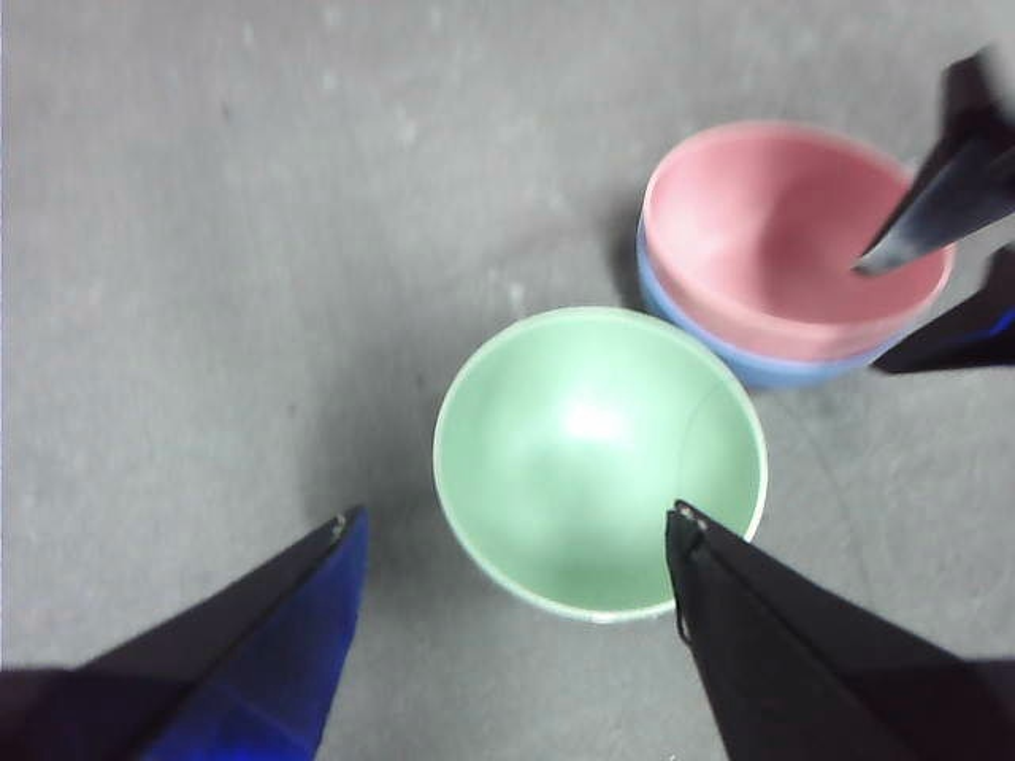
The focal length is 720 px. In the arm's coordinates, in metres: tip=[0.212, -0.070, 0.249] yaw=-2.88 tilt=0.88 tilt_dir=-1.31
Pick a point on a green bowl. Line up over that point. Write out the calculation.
Green bowl: at (597, 454)
Spot straight below the gripper: (520, 695)
Gap right in the picture: about 0.043 m
Gap up in the picture: about 0.117 m
Picture right, in the arm's axes = (cos(yaw), sin(yaw)) = (cos(-2.88), sin(-2.88)) = (-0.966, -0.259)
Picture up, in the arm's axes = (-sin(yaw), cos(yaw)) = (0.259, -0.966)
Move = gap right * picture right + gap up * picture up = 0.043 * (-0.966, -0.259) + 0.117 * (0.259, -0.966) = (-0.011, -0.124) m
Target = tip + move = (0.212, -0.070) + (-0.011, -0.124) = (0.201, -0.194) m
Distance to move = sqrt((-0.011)^2 + (-0.124)^2) = 0.124 m
Lined up to begin with (within 0.02 m)? 0.124 >= 0.02, so no
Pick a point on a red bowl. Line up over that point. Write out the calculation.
Red bowl: at (785, 229)
Spot straight below the gripper: (520, 695)
Gap right in the picture: about 0.163 m
Gap up in the picture: about 0.257 m
Picture right, in the arm's axes = (cos(yaw), sin(yaw)) = (cos(-2.88), sin(-2.88)) = (-0.966, -0.259)
Picture up, in the arm's axes = (-sin(yaw), cos(yaw)) = (0.259, -0.966)
Move = gap right * picture right + gap up * picture up = 0.163 * (-0.966, -0.259) + 0.257 * (0.259, -0.966) = (-0.091, -0.290) m
Target = tip + move = (0.212, -0.070) + (-0.091, -0.290) = (0.121, -0.360) m
Distance to move = sqrt((-0.091)^2 + (-0.290)^2) = 0.304 m
Lined up to begin with (within 0.02 m)? 0.304 >= 0.02, so no
